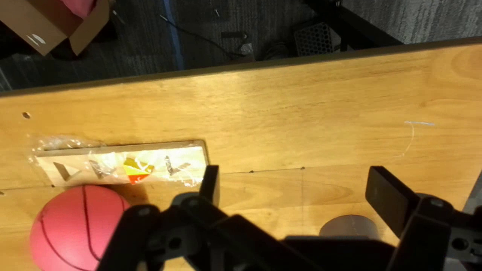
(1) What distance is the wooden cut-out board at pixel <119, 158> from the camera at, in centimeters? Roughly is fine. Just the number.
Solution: 35
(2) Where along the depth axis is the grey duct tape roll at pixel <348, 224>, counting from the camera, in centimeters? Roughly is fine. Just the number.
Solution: 41
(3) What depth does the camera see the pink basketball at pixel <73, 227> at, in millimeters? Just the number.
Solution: 317
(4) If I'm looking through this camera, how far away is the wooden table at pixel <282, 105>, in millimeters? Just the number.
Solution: 315
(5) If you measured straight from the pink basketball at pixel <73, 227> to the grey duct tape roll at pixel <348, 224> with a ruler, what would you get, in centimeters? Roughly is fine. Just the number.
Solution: 36
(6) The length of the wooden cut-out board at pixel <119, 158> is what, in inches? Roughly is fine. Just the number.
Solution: 9
